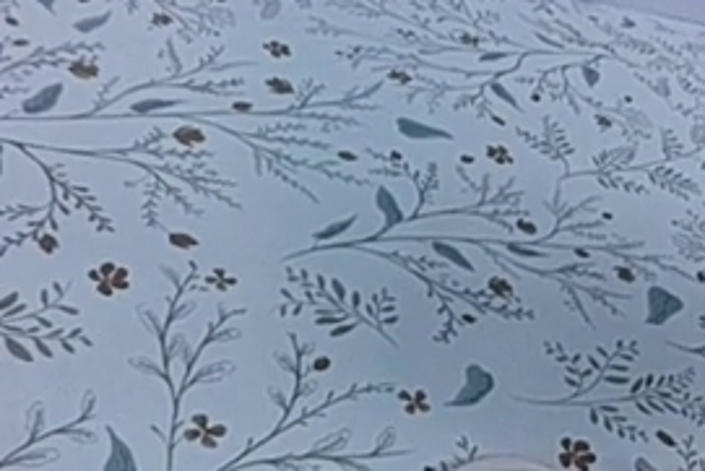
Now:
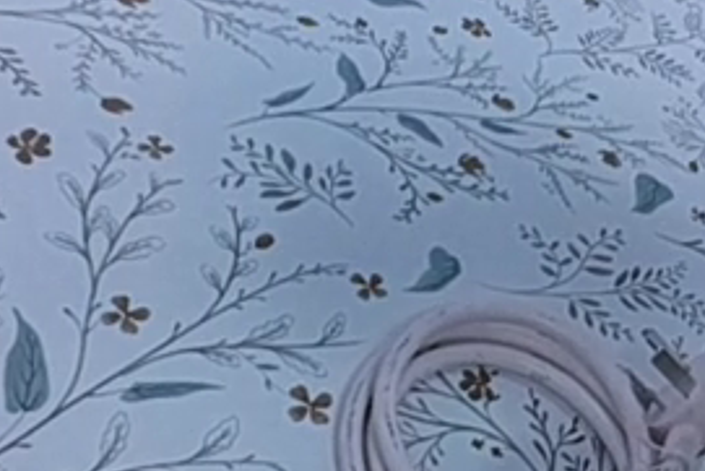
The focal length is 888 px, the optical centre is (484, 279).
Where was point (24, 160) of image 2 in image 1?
[105, 291]
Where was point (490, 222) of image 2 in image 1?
[518, 340]
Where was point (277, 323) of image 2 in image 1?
[336, 437]
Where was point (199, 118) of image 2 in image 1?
[257, 251]
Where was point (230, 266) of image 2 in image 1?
[293, 387]
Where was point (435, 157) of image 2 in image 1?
[468, 281]
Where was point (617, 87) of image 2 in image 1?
[630, 204]
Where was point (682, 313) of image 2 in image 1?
[692, 414]
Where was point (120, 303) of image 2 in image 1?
[200, 421]
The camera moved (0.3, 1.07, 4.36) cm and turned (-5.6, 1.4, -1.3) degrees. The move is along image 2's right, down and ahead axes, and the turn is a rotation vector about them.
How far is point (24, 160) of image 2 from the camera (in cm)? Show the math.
Match in image 1: (105, 291)
Lens distortion: too large to triangulate
Depth ≈ 27.3 cm
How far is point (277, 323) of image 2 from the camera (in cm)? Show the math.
Match in image 1: (336, 437)
Lens distortion: small
With the camera's turn undone = (336, 437) rotated by (5.6, -1.4, 1.3) degrees = (313, 346)
Disparity in x = 313 - 277 = 36 px
Pixels from centre = 313 - 484 = -171 px
Depth = (focal length × move right - pixels from centre × move ahead) / disparity = (888 × 0.3 - (-171) × 4.36) / 36 = (266.4 - (-745.56)) / 36 = 1011.96 / 36 = 28.1 cm
